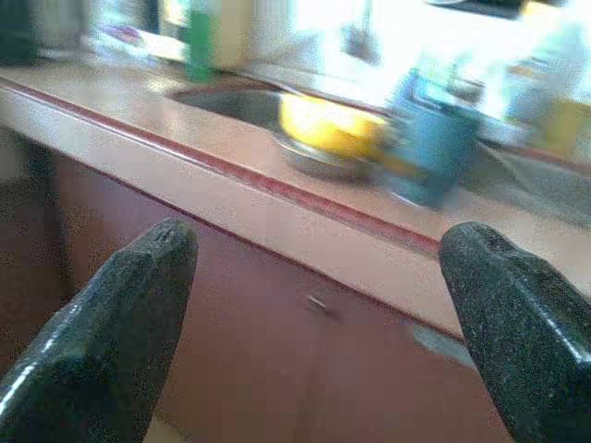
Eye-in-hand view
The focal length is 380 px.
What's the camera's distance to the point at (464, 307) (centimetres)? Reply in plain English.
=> The z-distance from the camera to the point at (464, 307) is 8.9 centimetres.
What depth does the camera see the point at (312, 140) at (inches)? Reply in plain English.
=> In this image, the depth of the point at (312, 140) is roughly 15.6 inches.
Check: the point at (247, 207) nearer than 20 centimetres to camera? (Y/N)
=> N
